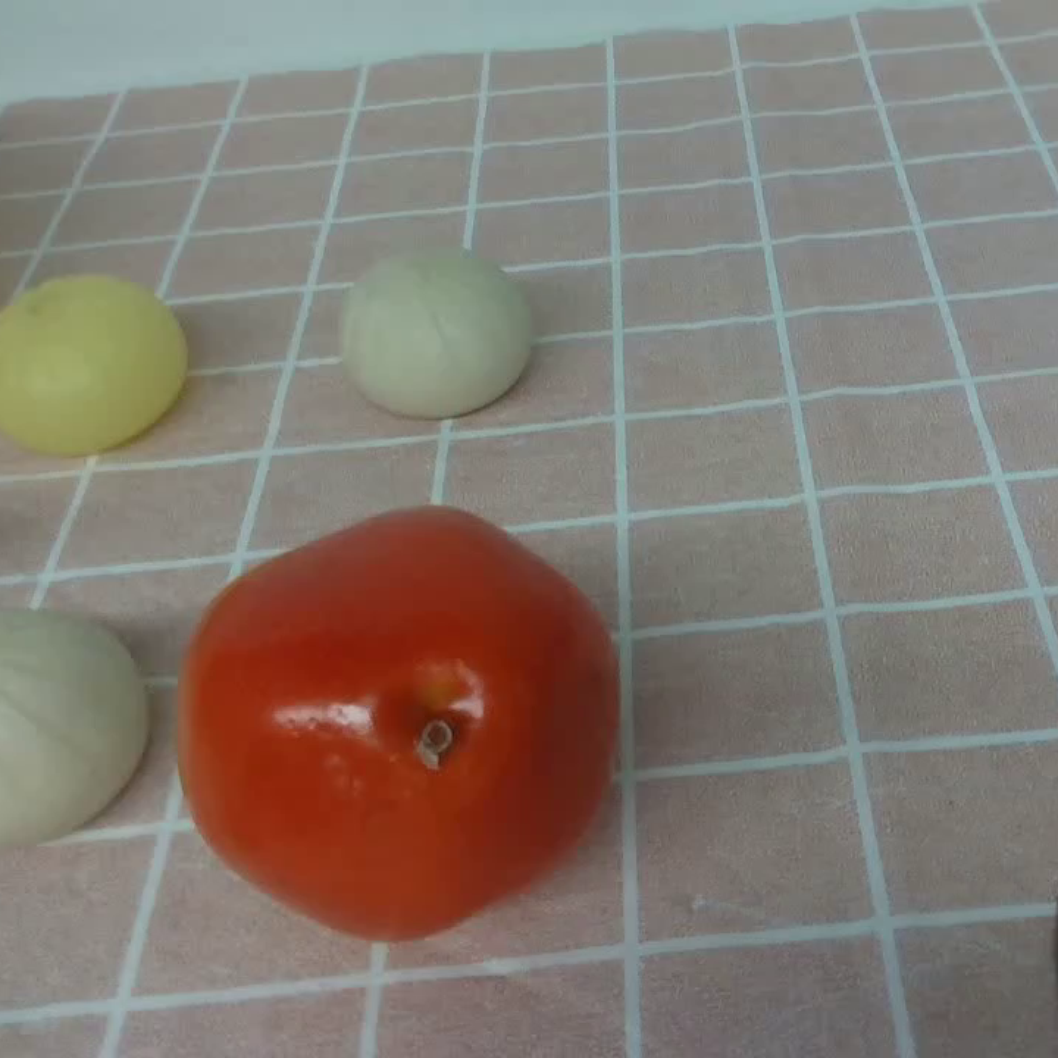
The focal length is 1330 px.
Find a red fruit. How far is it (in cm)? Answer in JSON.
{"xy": [401, 722], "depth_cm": 21.2}
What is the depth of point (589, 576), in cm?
32.5
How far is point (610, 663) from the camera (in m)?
0.253
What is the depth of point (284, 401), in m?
0.383
